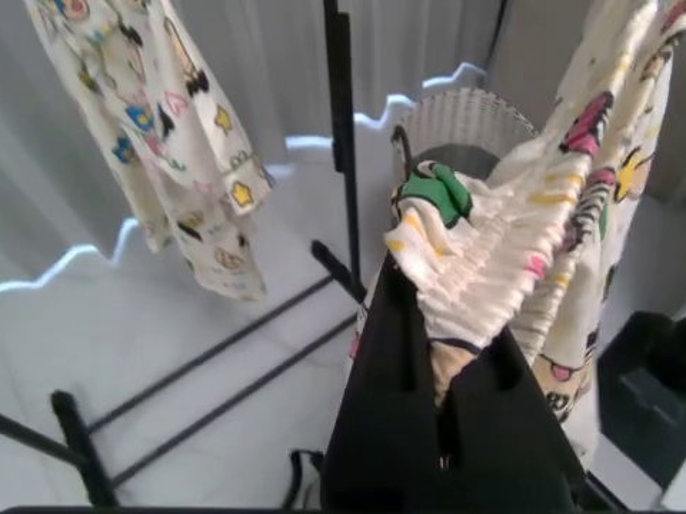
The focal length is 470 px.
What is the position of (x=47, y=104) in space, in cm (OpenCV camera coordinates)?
(-63.8, -33.1, 106.3)

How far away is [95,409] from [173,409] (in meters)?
0.176

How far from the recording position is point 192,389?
110.7 cm

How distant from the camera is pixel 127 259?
1339 mm

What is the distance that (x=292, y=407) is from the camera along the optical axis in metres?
1.069

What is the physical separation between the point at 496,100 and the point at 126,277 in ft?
3.457

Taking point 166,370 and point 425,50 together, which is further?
point 425,50

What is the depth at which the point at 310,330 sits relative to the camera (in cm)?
118.2

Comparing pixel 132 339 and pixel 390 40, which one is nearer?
pixel 132 339

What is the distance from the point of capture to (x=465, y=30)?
1715mm

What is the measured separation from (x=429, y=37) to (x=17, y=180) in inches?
51.01

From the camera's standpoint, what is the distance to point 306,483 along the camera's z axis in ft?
3.195

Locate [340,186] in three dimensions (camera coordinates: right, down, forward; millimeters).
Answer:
(-2, -223, 1478)

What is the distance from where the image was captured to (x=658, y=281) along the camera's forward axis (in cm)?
122.5

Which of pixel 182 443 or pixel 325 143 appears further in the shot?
pixel 325 143

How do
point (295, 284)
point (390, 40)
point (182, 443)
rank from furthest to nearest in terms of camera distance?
point (390, 40) → point (295, 284) → point (182, 443)

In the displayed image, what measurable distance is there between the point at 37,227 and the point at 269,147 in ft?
2.133

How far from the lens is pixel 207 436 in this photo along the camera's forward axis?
1.040 m

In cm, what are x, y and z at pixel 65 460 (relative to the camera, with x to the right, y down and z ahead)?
(-52.2, 38.6, 91.9)

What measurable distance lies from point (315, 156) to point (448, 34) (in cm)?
68.2

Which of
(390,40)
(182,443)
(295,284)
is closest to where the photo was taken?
(182,443)

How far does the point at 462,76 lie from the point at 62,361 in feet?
5.509

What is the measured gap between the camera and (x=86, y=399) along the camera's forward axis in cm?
110.5
